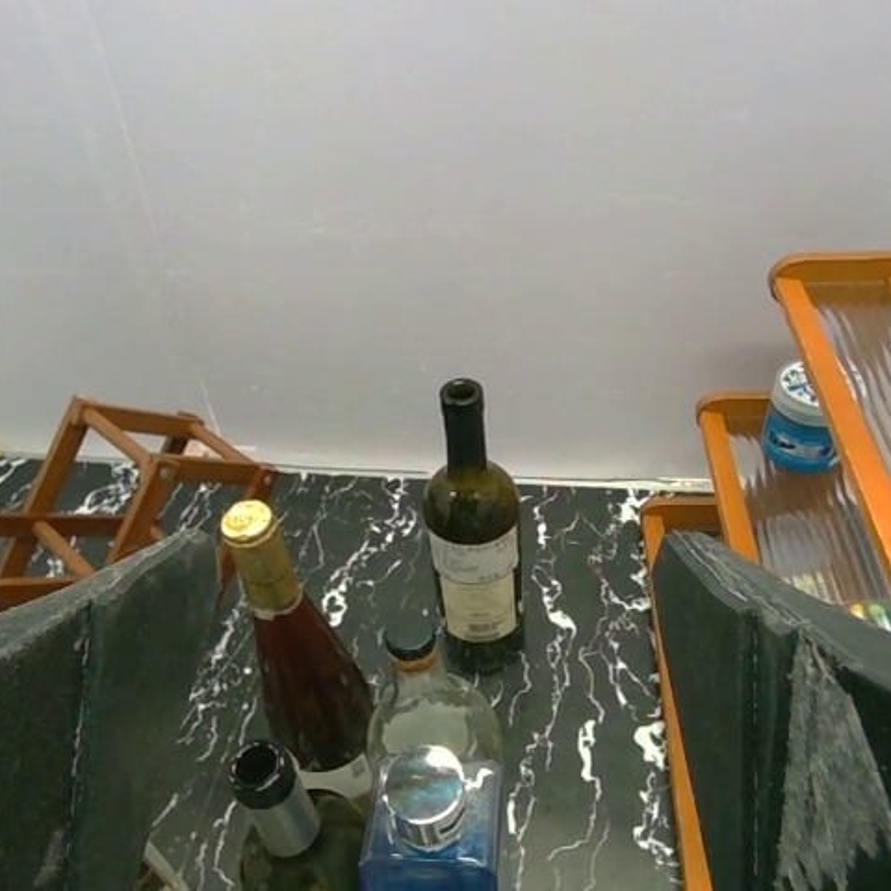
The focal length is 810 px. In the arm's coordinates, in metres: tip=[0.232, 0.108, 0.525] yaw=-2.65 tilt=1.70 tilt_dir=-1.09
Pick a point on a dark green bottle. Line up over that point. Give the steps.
Dark green bottle: pixel (305, 834)
Where the gripper would land: below the picture
Error right in the picture ≈ -0.097 m
Error up in the picture ≈ 0.065 m
Picture right, in the arm's axes = (cos(yaw), sin(yaw)) = (cos(-2.65), sin(-2.65)) = (-0.882, -0.472)
Picture up, in the arm's axes = (-sin(yaw), cos(yaw)) = (0.472, -0.882)
Move = error right * picture right + error up * picture up = -0.097 * (-0.882, -0.472) + 0.065 * (0.472, -0.882) = (0.116, -0.012) m
New position = tip + move = (0.232, 0.108) + (0.116, -0.012) = (0.348, 0.096) m
Length of the move = sqrt(0.116^2 + (-0.012)^2) = 0.117 m
Lined up to begin with (within 0.02 m)? 0.117 >= 0.02, so no
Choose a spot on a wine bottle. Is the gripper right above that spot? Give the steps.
Wine bottle: pixel (474, 500)
Where the gripper would land: below the picture
Error right in the picture ≈ -0.015 m
Error up in the picture ≈ 0.313 m
Picture right, in the arm's axes = (cos(yaw), sin(yaw)) = (cos(-2.65), sin(-2.65)) = (-0.882, -0.472)
Picture up, in the arm's axes = (-sin(yaw), cos(yaw)) = (0.472, -0.882)
Move = error right * picture right + error up * picture up = -0.015 * (-0.882, -0.472) + 0.313 * (0.472, -0.882) = (0.161, -0.269) m
New position = tip + move = (0.232, 0.108) + (0.161, -0.269) = (0.393, -0.161) m
Length of the move = sqrt(0.161^2 + (-0.269)^2) = 0.313 m
Lined up (within 0.02 m)? 0.313 >= 0.02, so no
